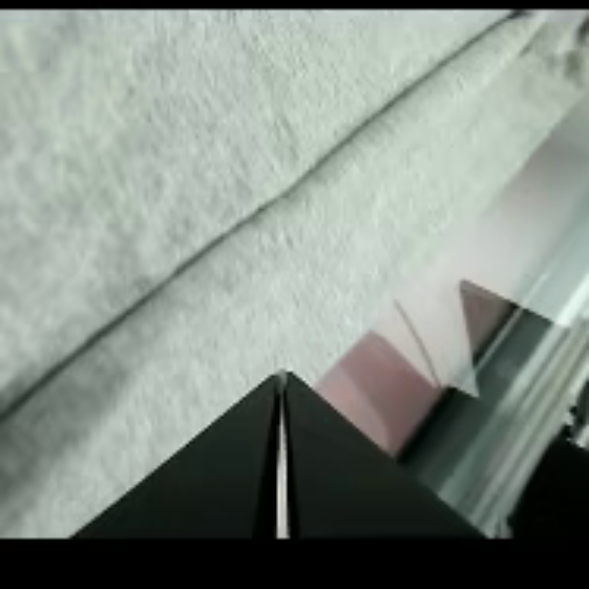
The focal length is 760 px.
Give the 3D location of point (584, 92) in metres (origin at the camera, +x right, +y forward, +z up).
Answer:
(0.200, 0.524, 0.139)

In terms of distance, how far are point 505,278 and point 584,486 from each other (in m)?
0.198

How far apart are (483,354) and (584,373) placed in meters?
0.190

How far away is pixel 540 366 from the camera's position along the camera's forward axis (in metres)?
0.627

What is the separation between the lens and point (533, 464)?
0.623 m

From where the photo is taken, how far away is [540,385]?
2.221 feet

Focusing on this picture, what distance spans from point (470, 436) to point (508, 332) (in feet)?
0.310

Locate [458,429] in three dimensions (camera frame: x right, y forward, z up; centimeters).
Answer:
(11.4, 53.0, -9.4)

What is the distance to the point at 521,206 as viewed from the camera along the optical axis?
50.5cm

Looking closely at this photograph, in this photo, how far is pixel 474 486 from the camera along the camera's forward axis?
60.0cm

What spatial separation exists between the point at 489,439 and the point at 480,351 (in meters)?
0.072

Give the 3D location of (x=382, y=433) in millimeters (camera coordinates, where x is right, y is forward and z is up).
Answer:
(53, 457, -83)

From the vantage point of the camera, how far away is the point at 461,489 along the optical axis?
1.853ft

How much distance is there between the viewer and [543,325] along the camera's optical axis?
60.4 cm

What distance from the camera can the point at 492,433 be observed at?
574 millimetres

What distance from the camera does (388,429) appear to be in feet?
1.524

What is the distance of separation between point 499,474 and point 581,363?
0.500 feet
